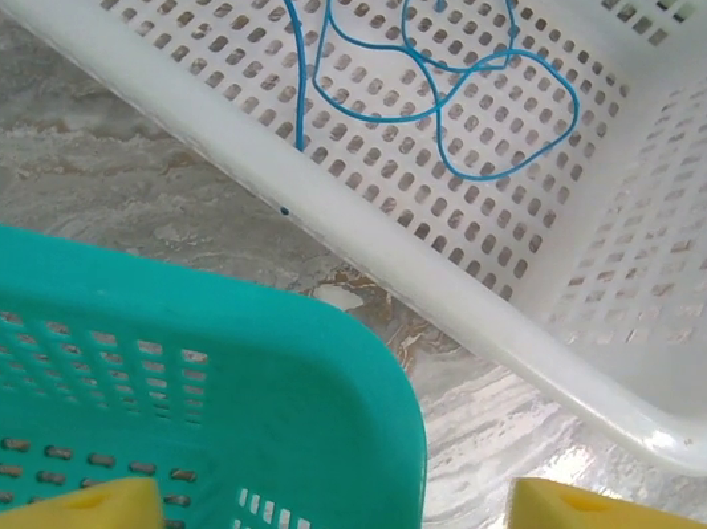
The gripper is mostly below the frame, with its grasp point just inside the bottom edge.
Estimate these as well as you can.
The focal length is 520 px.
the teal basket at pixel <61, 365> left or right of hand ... left
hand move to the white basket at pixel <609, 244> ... 5 inches right / 0 inches up / 6 inches forward
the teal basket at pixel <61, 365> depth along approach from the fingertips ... 2 inches
